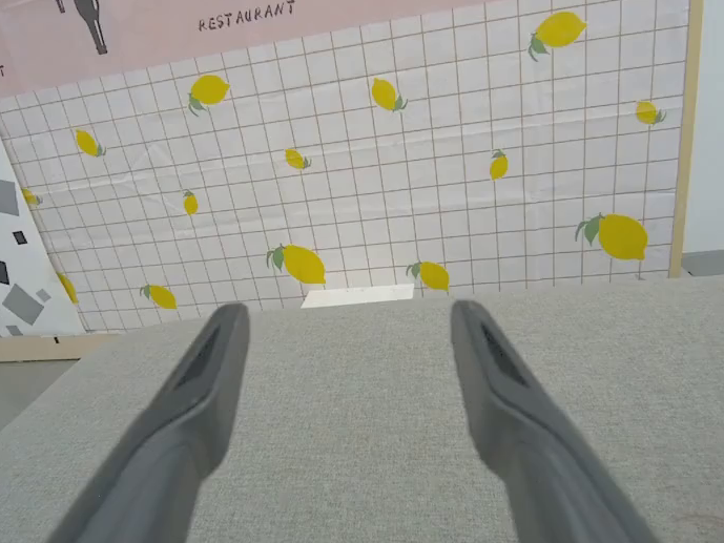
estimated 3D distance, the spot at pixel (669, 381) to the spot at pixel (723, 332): 78 mm
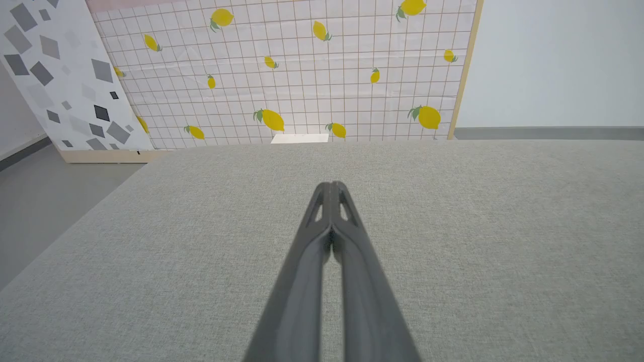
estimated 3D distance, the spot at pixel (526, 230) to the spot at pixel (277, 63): 826 mm
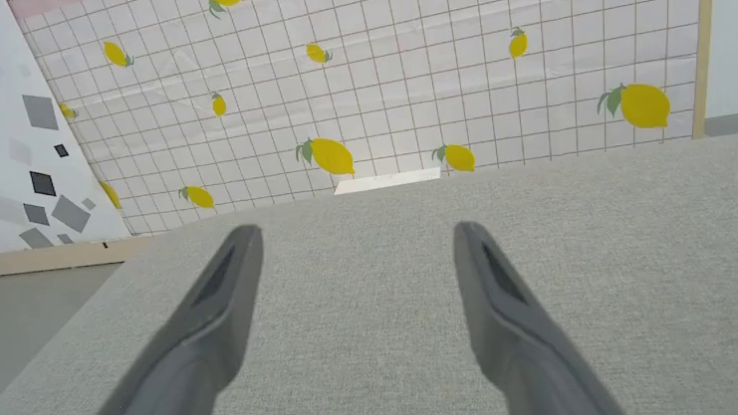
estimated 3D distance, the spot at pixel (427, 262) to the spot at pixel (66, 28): 980 mm
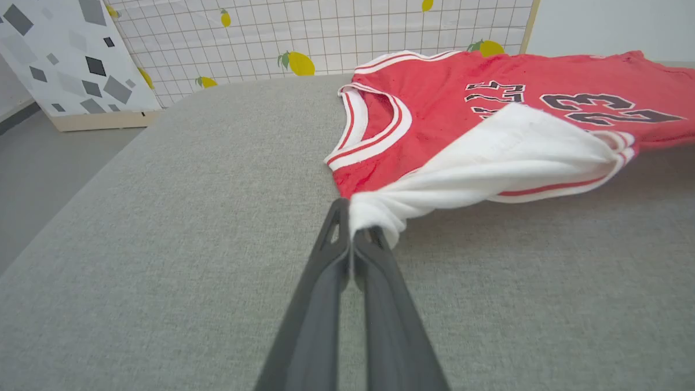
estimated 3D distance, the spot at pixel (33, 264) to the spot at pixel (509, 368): 351 mm
